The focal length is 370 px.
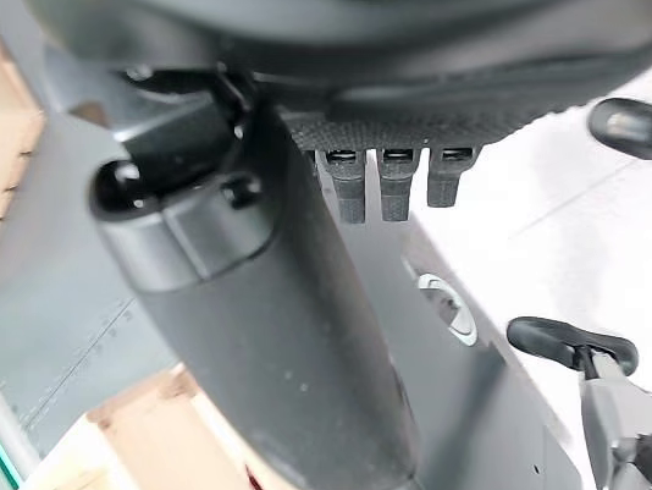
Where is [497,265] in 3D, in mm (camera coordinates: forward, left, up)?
(620, -299, -36)

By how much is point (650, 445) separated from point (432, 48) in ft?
1.38

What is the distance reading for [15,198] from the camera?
47.9cm

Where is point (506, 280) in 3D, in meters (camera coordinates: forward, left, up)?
(0.617, -0.314, -0.061)

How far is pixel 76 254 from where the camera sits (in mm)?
450

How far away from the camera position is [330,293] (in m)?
0.07

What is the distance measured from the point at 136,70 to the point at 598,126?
25.96 inches

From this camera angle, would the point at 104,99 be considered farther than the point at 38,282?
No

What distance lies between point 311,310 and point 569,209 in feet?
2.08

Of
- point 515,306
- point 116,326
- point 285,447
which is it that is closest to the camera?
point 285,447

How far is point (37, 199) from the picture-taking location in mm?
462

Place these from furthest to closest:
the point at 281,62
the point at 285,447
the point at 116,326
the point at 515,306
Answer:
1. the point at 515,306
2. the point at 116,326
3. the point at 285,447
4. the point at 281,62

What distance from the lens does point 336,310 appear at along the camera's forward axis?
0.07 meters

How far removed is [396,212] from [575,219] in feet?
1.68

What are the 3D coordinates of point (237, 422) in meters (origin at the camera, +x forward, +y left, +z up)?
(0.077, 0.018, -0.037)

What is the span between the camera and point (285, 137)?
64mm

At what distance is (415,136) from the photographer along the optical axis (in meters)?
0.08

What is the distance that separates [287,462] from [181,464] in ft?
0.73

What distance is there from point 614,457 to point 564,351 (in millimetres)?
305

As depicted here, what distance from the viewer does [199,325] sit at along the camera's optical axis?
0.211ft

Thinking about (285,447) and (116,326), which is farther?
(116,326)

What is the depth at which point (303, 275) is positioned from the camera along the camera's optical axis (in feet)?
0.21

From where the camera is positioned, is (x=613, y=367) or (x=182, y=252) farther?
(x=613, y=367)
